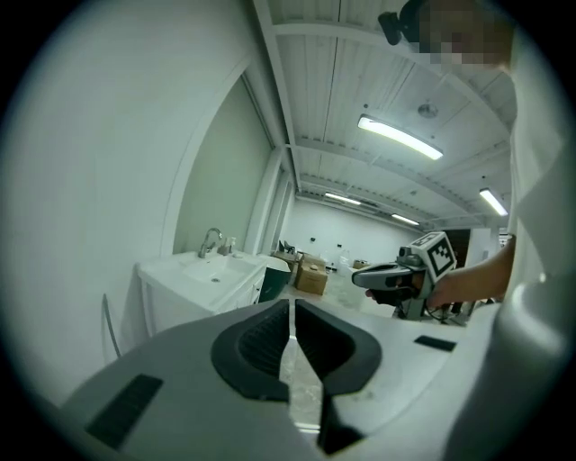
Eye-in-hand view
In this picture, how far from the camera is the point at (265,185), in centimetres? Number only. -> 234.3
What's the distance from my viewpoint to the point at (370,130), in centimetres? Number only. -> 127.8
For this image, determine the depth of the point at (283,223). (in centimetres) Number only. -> 419.5
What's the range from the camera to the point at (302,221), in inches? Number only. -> 190.2
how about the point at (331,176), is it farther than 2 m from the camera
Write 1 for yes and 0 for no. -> 1
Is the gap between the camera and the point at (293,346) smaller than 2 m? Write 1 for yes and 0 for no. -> 1
